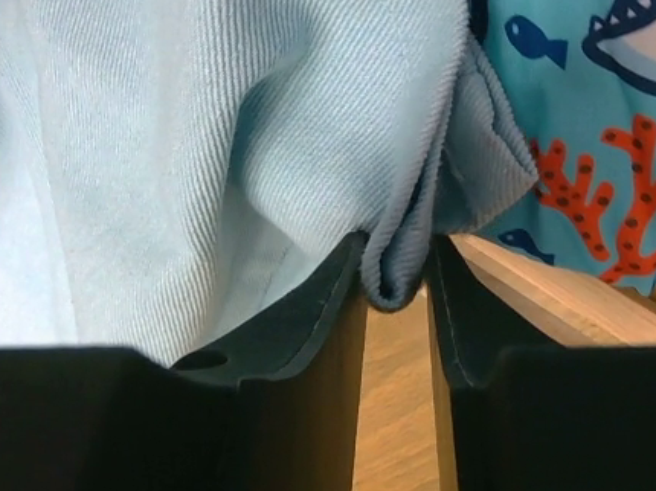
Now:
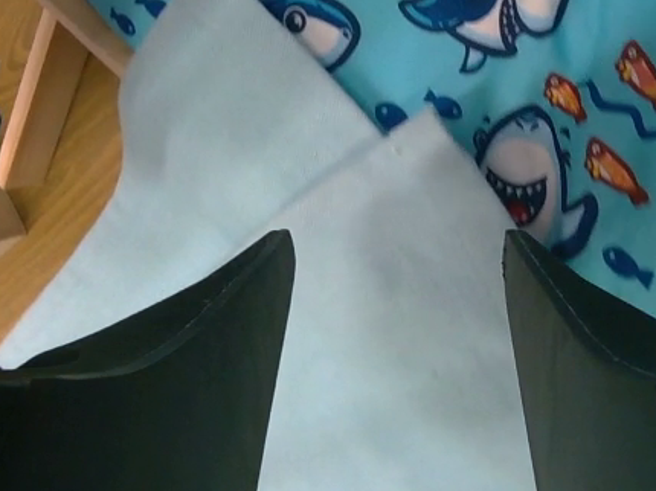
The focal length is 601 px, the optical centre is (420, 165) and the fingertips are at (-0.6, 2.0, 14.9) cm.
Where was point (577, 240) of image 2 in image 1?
[479, 20]
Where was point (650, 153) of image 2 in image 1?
out of view
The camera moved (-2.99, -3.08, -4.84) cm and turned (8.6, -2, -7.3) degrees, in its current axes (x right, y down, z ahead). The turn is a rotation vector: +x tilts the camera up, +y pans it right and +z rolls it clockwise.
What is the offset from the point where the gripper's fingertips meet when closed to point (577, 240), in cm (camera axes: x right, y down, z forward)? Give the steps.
In image 1: (479, 20)
Lens distortion: small
With the camera's turn undone = (479, 20) rotated by (-8.6, 2, 7.3) degrees = (511, 122)
Parallax in y = 122 - 240 = -118 px
Pixels from centre = 122 - 165 = -43 px
Depth = (focal length · move down - pixels from centre · move ahead) / parallax = (601 · (-3.08) - (-43) · (-4.84)) / (-118) = (-1851.08 - 208.12) / (-118) = -2059.2 / (-118) = 17.5 cm
Right of the camera = (x - centre x) · depth / focal length = (577 - 420) · 17.5 / 601 = 4.6 cm
Down from the camera = (y - centre y) · depth / focal length = (240 - 165) · 17.5 / 601 = 2.2 cm
From the fingertips = (right, down, depth) - fingertips = (4.6, 2.2, 17.5) - (-0.6, 2.0, 14.9) = (5.2, 0.2, 2.6) cm
Between the fingers? no
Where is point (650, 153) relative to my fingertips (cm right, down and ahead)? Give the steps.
In image 1: out of view, so can't triangulate
Depth ≈ 15.9 cm
Right of the camera = (x - centre x) · depth / focal length = (650 - 420) · 15.9 / 601 = 6.1 cm
Down from the camera = (y - centre y) · depth / focal length = (153 - 165) · 15.9 / 601 = -0.3 cm
From the fingertips = (right, down, depth) - fingertips = (6.1, -0.3, 15.9) - (-0.6, 2.0, 14.9) = (6.7, -2.3, 1.0) cm
Between the fingers? no
